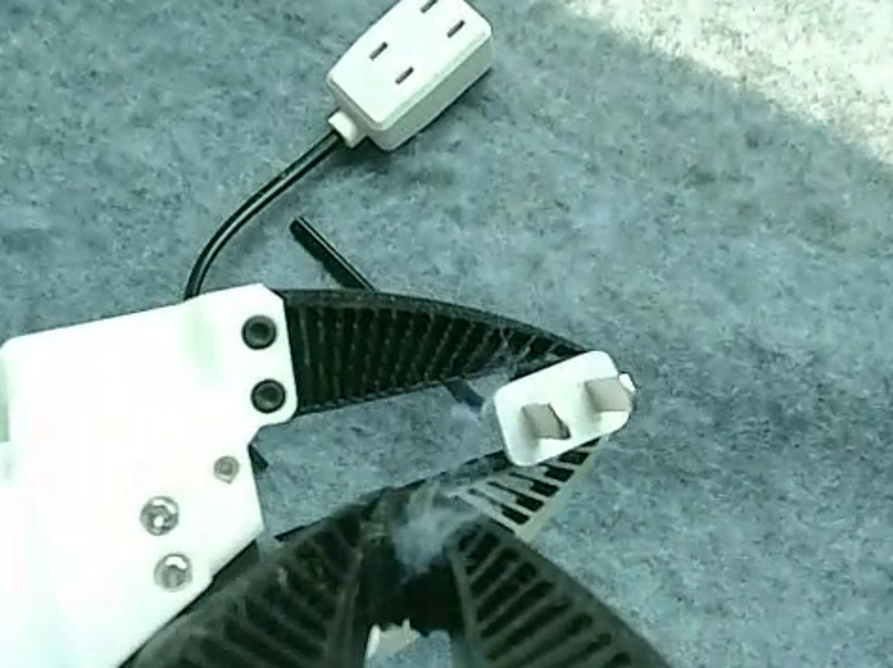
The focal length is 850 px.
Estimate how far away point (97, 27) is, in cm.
28.7
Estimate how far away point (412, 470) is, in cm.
27.0
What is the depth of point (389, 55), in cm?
26.6
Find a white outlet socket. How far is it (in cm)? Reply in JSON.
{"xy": [412, 63], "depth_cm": 26.5}
